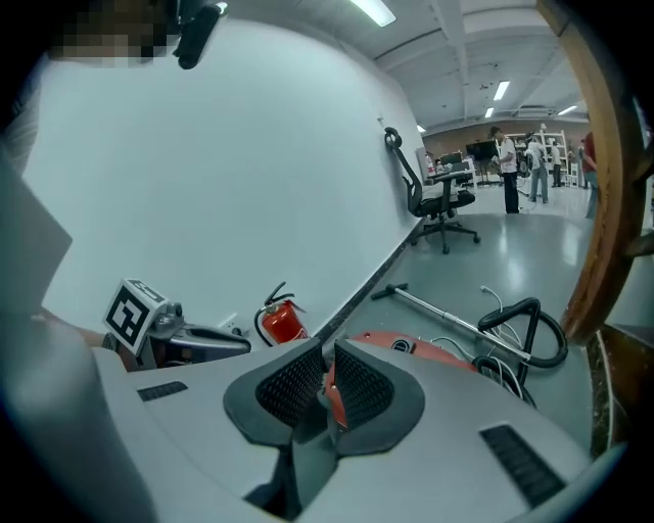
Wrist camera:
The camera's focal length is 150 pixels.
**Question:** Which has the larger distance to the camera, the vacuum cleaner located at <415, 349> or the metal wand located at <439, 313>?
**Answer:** the metal wand

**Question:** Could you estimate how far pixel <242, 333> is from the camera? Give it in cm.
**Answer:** 52.6 cm

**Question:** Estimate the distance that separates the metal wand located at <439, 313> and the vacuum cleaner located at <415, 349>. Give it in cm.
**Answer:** 55.9 cm

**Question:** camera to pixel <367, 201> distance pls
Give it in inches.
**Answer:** 40.0 in

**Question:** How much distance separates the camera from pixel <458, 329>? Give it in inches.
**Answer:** 22.5 in

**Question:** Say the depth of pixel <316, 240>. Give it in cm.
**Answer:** 75.7 cm

